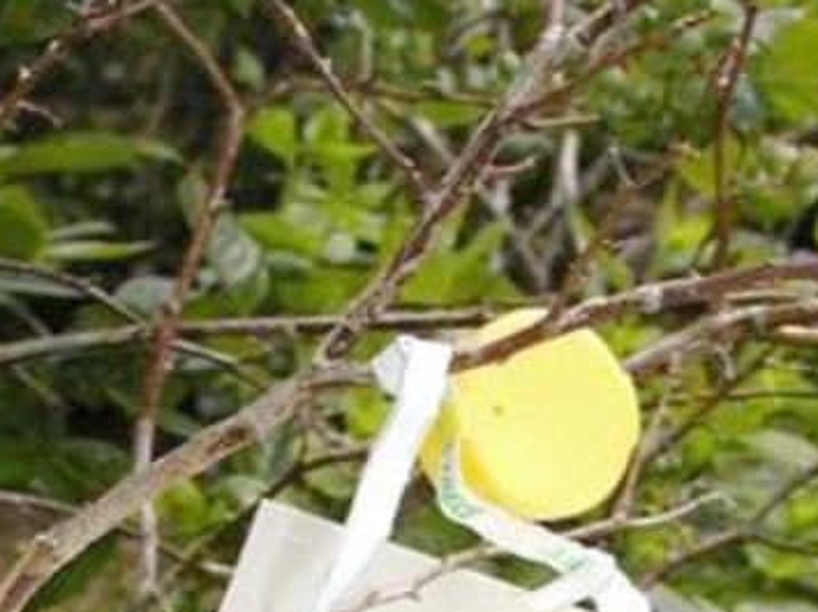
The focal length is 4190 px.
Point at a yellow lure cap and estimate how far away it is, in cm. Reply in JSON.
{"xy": [539, 423], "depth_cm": 91.9}
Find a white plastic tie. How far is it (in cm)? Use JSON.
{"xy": [357, 536], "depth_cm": 86.3}
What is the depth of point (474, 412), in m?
0.91
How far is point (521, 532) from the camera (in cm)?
90.7
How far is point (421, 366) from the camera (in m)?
0.88
